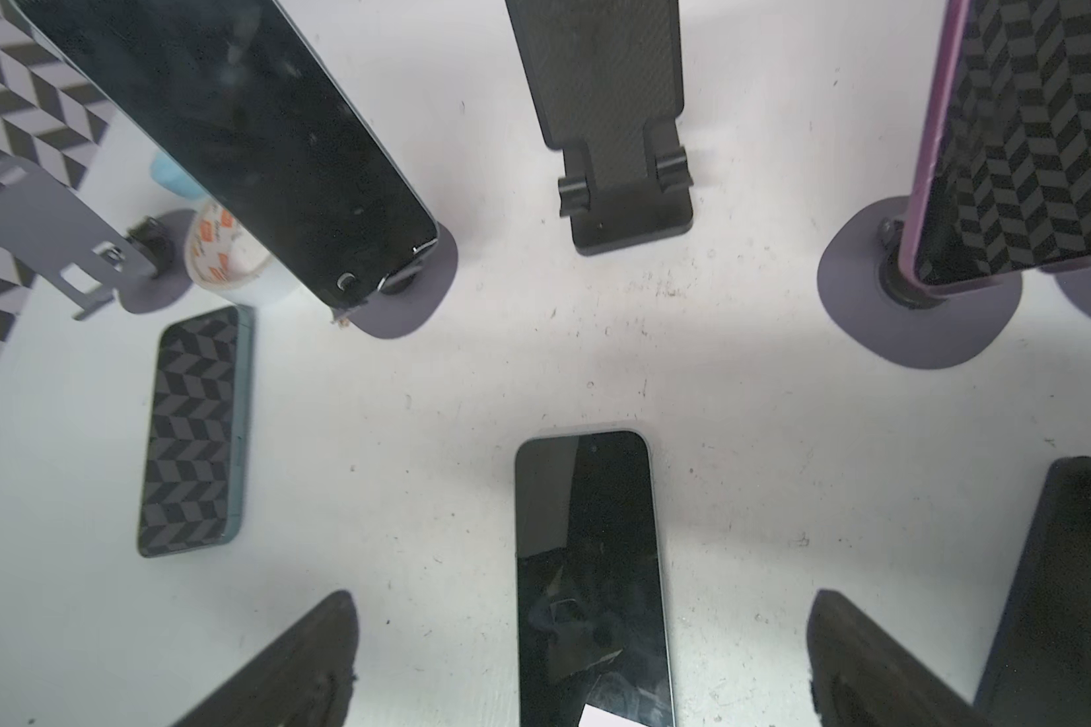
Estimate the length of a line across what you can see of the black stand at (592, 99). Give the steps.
Real size ≈ 6.5 cm
Edges: (537, 112), (681, 78)
Apparent size = √((681 − 537)² + (112 − 78)²) = 148 px
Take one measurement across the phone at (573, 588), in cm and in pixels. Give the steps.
Real size ≈ 6.9 cm
Edges: (517, 590), (661, 586)
Apparent size = √((661 − 517)² + (590 − 586)²) = 144 px
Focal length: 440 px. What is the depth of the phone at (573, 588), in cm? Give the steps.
Depth = focal length × real size ÷ apparent size = 440 × 6.9 ÷ 144 = 21.1 cm
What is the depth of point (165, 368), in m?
0.309
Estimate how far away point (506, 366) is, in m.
0.255
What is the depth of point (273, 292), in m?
0.305
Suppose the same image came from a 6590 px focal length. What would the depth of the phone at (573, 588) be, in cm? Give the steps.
Depth = focal length × real size ÷ apparent size = 6590 × 6.9 ÷ 144 = 315.8 cm
